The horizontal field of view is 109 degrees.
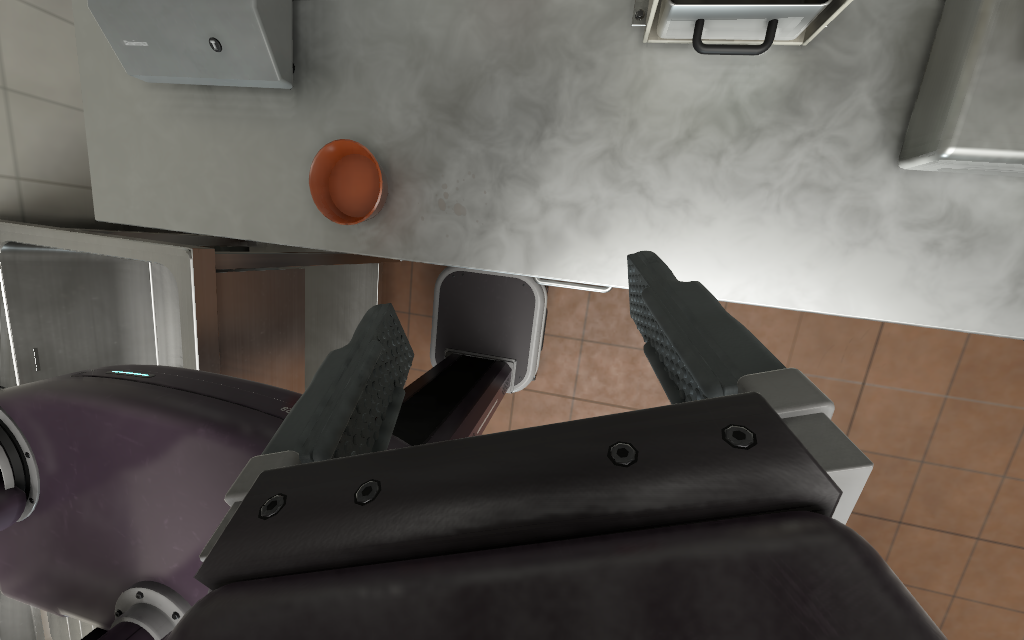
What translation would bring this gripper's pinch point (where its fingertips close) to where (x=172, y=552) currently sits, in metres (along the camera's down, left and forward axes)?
(0.200, 0.285, 0.156)

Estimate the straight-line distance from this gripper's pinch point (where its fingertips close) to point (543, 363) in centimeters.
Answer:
140.6

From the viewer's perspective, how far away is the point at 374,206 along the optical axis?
0.58m

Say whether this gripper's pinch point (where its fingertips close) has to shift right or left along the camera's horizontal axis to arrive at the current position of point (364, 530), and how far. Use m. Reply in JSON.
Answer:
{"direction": "left", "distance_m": 0.023}

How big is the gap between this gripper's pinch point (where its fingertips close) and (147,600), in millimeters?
428

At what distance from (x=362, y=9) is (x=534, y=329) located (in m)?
0.92

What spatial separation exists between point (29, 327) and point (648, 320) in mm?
1399

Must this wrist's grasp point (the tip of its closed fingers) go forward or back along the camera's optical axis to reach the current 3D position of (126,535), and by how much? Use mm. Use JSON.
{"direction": "forward", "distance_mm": 163}

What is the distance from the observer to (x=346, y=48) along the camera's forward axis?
580 millimetres

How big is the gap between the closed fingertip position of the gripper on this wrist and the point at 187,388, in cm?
32.7

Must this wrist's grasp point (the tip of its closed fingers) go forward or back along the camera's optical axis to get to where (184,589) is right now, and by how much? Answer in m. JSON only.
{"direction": "forward", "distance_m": 0.161}

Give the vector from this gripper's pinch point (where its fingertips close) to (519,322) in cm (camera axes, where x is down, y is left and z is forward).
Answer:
(1.4, -2.6, 112.3)

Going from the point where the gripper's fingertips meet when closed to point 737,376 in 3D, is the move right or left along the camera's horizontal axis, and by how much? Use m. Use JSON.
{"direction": "right", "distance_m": 0.048}

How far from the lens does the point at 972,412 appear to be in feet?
4.17

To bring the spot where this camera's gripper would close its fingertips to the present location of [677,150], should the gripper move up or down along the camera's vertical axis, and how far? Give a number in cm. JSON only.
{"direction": "up", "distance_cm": 23.1}

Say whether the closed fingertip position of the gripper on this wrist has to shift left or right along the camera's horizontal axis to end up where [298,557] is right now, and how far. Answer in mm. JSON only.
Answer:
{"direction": "left", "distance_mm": 33}

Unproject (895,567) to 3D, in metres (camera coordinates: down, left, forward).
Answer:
(0.943, -1.462, 1.406)

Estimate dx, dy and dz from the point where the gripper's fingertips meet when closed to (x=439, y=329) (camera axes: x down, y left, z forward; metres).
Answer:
(0.039, 0.263, 1.186)

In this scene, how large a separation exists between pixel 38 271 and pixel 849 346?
236.5 centimetres

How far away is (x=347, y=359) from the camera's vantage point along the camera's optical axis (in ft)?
0.39
